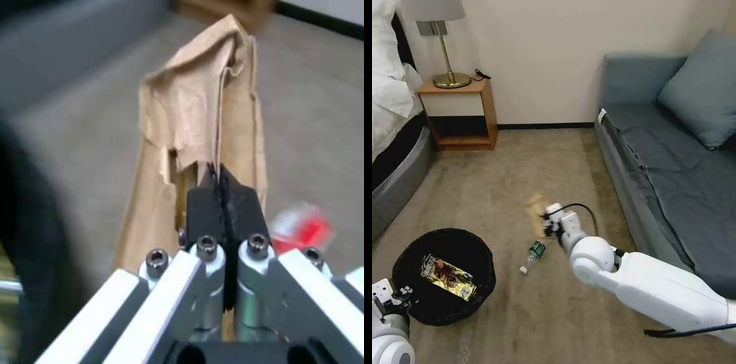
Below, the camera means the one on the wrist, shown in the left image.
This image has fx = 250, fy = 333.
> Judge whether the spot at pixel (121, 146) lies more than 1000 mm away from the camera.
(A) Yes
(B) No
B
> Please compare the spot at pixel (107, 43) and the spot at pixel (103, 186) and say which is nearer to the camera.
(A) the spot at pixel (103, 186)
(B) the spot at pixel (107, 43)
A
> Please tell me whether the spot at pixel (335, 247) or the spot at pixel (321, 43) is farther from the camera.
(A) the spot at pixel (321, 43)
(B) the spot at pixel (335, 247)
A
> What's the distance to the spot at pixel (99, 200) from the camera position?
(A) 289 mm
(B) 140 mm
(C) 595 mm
C
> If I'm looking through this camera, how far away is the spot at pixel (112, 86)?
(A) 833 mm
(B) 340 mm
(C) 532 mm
A
